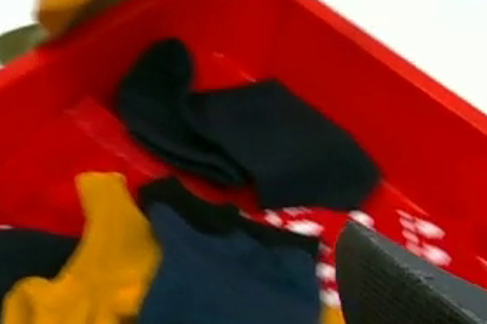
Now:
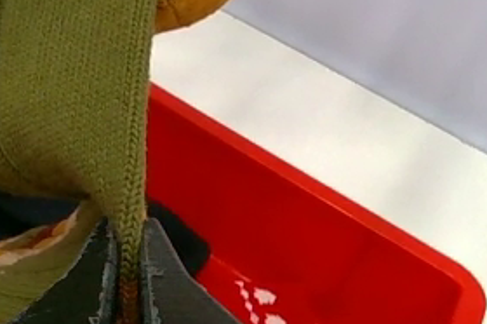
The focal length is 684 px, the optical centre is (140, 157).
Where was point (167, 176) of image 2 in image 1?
[346, 104]
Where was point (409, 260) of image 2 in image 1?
out of view
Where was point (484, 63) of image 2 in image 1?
out of view
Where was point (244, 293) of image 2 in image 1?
[407, 224]
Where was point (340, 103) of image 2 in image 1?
out of view
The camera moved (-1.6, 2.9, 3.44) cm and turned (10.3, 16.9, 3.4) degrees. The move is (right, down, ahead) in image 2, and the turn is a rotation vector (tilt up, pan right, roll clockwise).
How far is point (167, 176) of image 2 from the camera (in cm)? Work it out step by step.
Same point in image 1: (346, 104)
Lens distortion: small
Corrected for the turn = (346, 104) rotated by (-10.3, -16.9, -3.4) degrees = (138, 222)
Parallax in y = 222 − 176 = 46 px
Pixels from centre = 222 − 157 = 65 px
Depth = (focal length × move down − pixels from centre × move ahead) / parallax = (684 × 2.9 − 65 × 3.44) / 46 = (1983.6 − 223.6) / 46 = 1760 / 46 = 38.3 cm
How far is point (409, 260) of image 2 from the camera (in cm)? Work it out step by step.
Same point in image 1: out of view, so can't triangulate
Depth by eye ≈ 33.2 cm
